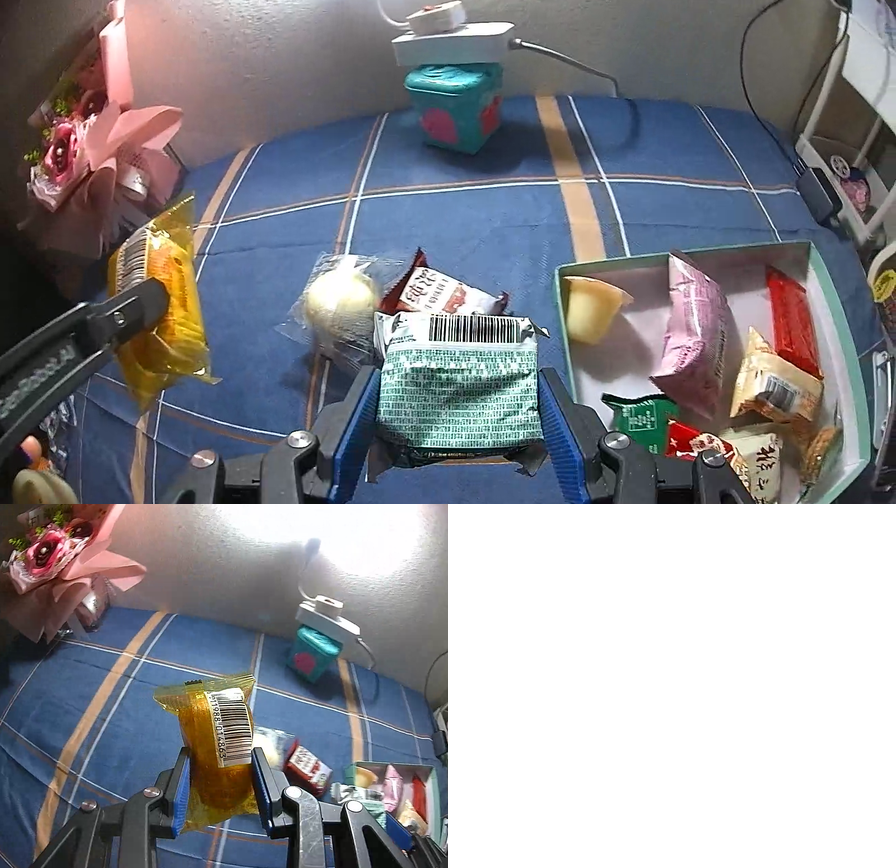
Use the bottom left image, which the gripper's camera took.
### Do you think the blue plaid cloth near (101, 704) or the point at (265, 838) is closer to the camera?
point at (265, 838)

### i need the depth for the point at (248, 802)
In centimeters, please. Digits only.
11.2

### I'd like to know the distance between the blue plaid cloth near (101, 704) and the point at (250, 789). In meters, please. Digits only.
0.267

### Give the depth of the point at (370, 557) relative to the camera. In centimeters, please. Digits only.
25.8

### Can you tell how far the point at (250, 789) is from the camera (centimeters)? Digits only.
11.1

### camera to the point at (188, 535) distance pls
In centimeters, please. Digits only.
31.0

